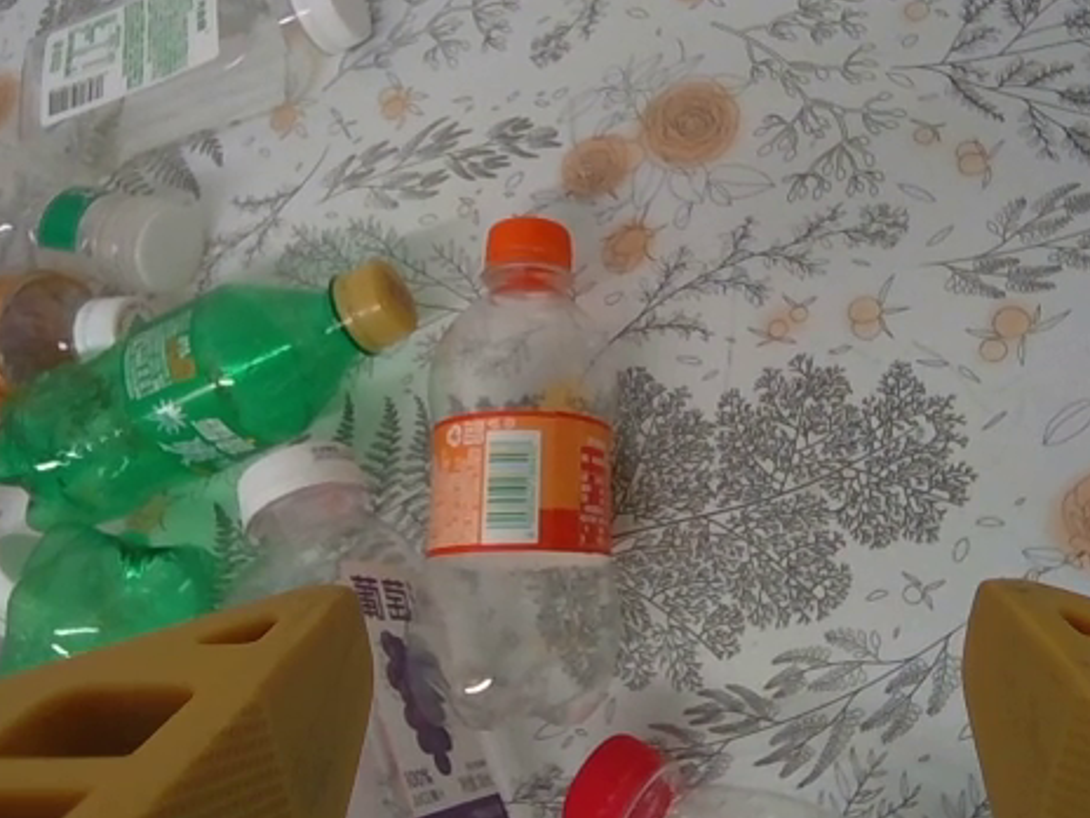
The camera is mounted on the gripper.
- In this photo, would you say the green bottle at pixel (224, 377) is down or up from the white-capped bottle at pixel (229, 41)?
- Down.
- For grasp planning: is the width of the green bottle at pixel (224, 377) more than 10 cm?
- No.
- In the photo, is the white-capped bottle at pixel (229, 41) right or left of the orange-capped bottle at pixel (522, 386)?
- Left.
- Robot gripper fingers open to 4 cm: is the orange-capped bottle at pixel (522, 386) narrow enough to fit between them?
- No.
- Direction in the image for moving the orange-capped bottle at pixel (522, 386) to the white-capped bottle at pixel (229, 41)? Answer up or down.
- Up.
- The orange-capped bottle at pixel (522, 386) is the target. Which way does the green bottle at pixel (224, 377) have to move in the image to reach it, right or left?
- Right.
